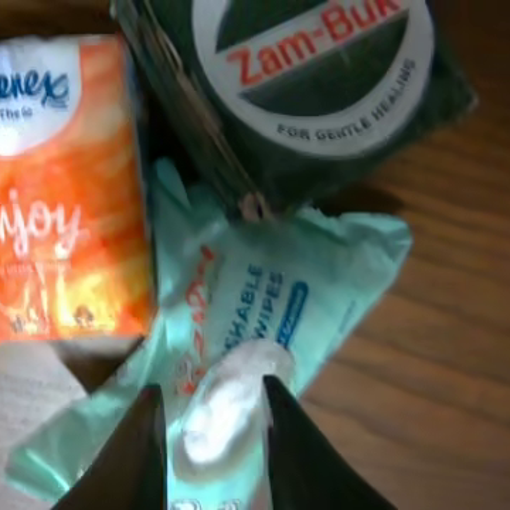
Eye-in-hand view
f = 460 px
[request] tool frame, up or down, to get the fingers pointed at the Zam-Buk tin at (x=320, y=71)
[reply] Up.
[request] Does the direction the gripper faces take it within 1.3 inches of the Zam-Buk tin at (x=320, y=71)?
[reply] No.
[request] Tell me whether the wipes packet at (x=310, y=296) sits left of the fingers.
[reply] No.
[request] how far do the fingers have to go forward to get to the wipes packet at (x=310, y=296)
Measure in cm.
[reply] 3.1 centimetres.
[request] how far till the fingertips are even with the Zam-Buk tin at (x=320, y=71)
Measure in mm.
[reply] 36 millimetres.
